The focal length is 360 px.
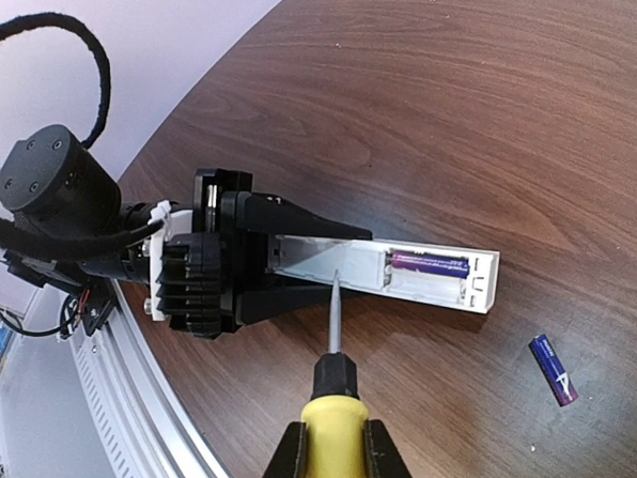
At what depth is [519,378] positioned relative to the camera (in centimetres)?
17.4

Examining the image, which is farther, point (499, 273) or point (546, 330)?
point (499, 273)

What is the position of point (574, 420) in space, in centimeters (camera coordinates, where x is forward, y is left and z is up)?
(14.7, -14.0, -10.0)

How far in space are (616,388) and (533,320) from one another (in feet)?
0.221

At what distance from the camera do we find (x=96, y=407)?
13.13 inches

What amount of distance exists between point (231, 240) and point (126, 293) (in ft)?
0.917

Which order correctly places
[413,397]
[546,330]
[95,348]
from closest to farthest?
[546,330], [413,397], [95,348]

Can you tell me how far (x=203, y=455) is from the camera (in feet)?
0.812

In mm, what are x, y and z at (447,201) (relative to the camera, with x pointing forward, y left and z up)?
(249, -92, 27)

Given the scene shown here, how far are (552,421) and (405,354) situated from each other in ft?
0.330

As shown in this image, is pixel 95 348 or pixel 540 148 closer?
pixel 540 148

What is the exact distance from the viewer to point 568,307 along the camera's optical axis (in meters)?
0.176

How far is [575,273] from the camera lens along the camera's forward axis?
0.182m

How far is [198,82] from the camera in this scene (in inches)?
23.01

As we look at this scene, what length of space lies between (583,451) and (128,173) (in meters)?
0.663

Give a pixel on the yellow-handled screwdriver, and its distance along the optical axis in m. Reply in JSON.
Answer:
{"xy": [337, 412], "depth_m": 0.086}

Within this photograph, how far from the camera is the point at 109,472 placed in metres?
0.282

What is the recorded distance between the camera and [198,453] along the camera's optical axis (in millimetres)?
250

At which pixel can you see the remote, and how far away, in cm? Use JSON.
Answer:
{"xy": [409, 273], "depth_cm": 19.0}
